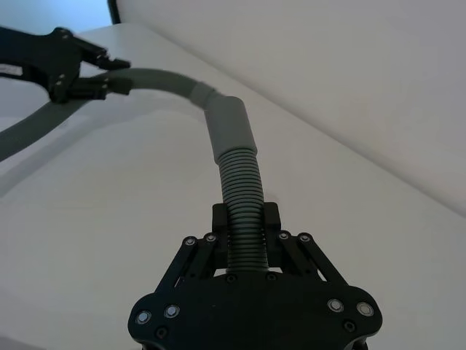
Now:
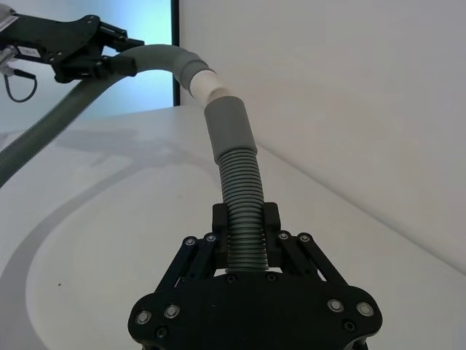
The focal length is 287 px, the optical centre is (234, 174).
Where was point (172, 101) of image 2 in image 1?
[109, 18]
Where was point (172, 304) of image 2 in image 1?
on the gripper
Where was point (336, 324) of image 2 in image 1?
on the gripper
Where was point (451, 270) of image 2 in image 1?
[448, 215]
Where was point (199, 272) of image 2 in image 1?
on the gripper
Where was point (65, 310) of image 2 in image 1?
out of view
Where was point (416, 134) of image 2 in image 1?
[424, 44]
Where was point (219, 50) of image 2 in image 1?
out of view
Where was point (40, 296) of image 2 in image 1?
out of view
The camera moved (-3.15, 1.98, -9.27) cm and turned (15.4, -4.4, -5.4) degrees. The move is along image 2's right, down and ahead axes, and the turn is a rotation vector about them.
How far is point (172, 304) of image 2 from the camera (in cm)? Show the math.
In image 1: it moves with the camera, so can't triangulate
Depth by eye: about 10.8 cm
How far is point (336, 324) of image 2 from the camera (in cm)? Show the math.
In image 1: it moves with the camera, so can't triangulate
Depth by eye: about 9.6 cm
